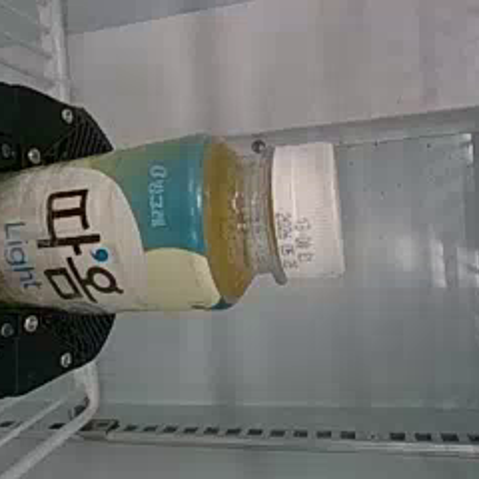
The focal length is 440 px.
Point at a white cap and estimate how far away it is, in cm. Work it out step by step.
Location: (308, 212)
Edges: (301, 143), (311, 277)
Apparent size = sqrt((311 - 301)**2 + (277 - 143)**2) = 134 px
Actual size ~ 3.6 cm
Depth = focal length * actual size / apparent size = 440 * 3.6 / 134 = 11.8 cm
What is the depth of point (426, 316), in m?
0.272
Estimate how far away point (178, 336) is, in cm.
30.4
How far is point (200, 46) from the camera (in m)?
0.281
